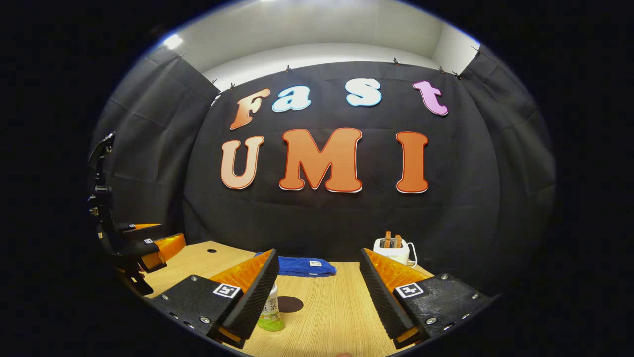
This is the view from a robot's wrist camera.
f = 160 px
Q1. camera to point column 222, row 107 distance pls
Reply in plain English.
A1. The camera sees point column 222, row 107 at a depth of 92.2 centimetres.

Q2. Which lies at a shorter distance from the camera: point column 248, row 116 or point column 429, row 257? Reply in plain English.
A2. Of point column 248, row 116 and point column 429, row 257, nearest the camera position is point column 429, row 257.

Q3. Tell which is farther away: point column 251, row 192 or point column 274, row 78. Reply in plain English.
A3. As for point column 251, row 192 and point column 274, row 78, the farther away is point column 274, row 78.

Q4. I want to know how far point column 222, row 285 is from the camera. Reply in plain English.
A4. Judging by eye, point column 222, row 285 is 6.2 centimetres from the camera.

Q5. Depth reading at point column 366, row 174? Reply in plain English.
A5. From where the picture was taken, point column 366, row 174 is about 60.6 centimetres away.

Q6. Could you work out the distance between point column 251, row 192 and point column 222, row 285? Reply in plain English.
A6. From point column 251, row 192 to point column 222, row 285 it is 70.1 centimetres.

